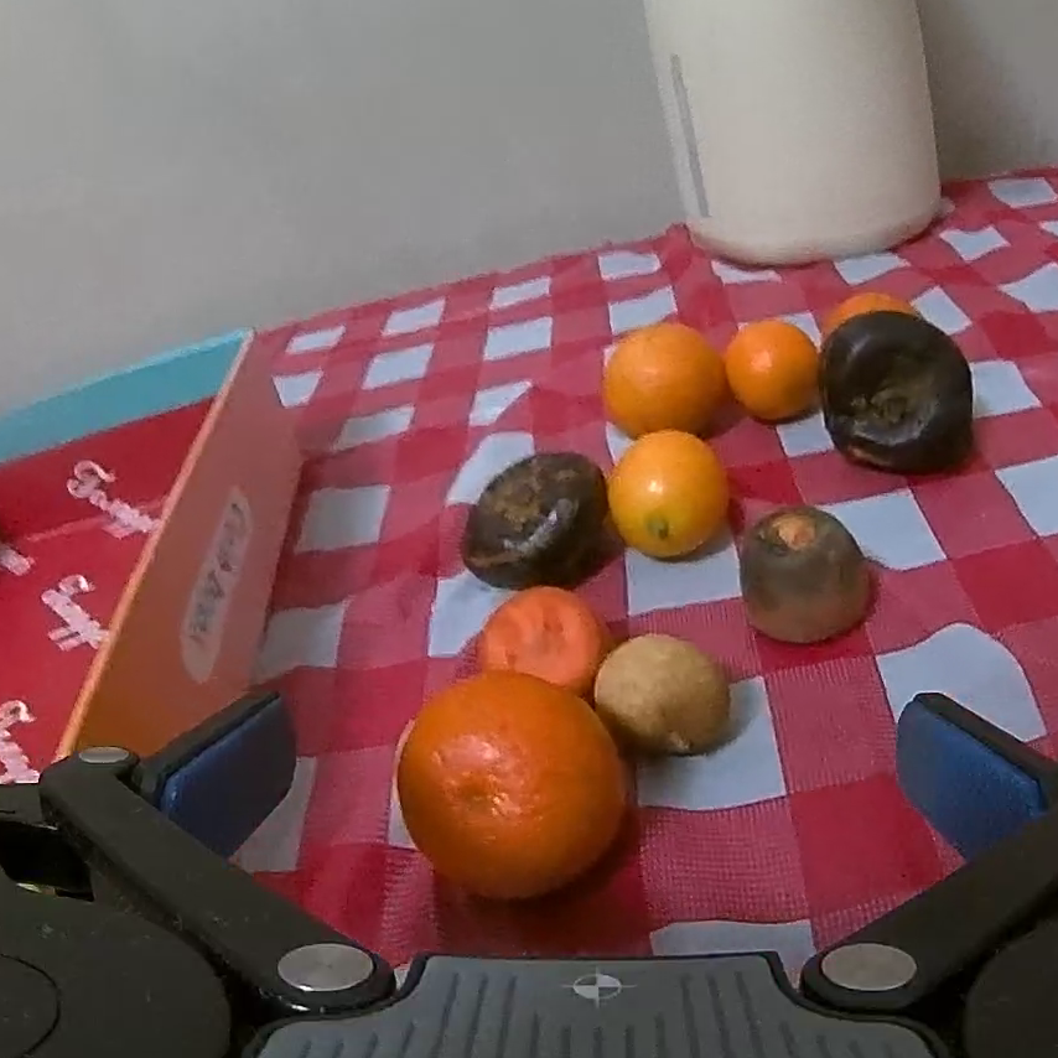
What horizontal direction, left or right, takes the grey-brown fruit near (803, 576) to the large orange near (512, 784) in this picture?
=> left
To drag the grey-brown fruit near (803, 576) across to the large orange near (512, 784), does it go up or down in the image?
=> down
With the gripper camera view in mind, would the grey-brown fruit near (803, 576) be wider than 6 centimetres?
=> no
